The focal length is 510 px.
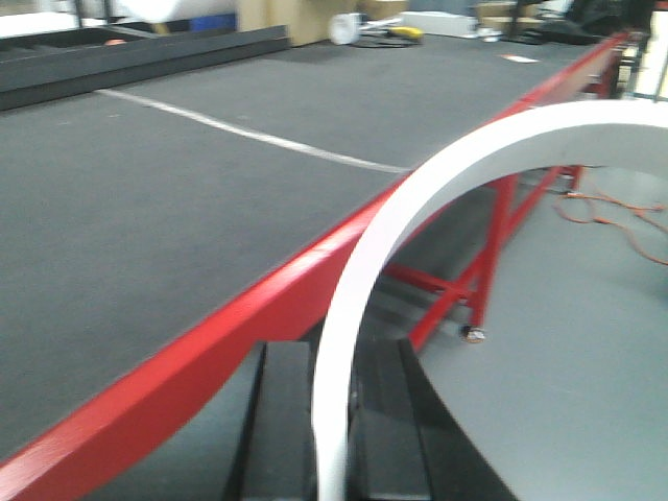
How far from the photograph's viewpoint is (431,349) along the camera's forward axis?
1.647 meters

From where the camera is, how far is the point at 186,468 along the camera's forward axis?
0.074 metres

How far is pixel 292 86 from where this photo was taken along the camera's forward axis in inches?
64.37

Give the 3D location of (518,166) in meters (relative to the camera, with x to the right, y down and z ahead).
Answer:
(0.053, -0.017, 0.141)

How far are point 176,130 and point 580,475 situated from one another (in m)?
1.255

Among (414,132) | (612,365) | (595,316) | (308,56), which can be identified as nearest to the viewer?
(414,132)

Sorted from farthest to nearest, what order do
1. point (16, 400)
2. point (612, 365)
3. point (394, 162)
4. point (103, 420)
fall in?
1. point (612, 365)
2. point (394, 162)
3. point (16, 400)
4. point (103, 420)

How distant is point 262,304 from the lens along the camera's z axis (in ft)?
1.562

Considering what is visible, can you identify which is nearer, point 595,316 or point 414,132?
point 414,132

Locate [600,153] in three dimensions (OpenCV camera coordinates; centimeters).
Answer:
(7.6, -2.0, 14.2)

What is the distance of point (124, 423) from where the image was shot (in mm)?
381

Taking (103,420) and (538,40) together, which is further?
(538,40)

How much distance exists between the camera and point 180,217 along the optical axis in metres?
0.649

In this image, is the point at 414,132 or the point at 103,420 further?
the point at 414,132

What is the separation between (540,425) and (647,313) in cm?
71.6

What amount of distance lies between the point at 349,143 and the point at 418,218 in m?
1.071

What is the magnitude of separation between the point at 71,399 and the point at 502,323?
5.057 feet

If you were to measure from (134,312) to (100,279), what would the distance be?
0.211 feet

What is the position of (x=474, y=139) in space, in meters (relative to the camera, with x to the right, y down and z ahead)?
(0.039, -0.023, 0.133)

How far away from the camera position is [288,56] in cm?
205.3

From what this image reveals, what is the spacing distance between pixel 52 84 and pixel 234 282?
0.852 metres

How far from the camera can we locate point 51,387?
0.472m

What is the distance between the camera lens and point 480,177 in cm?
13.7
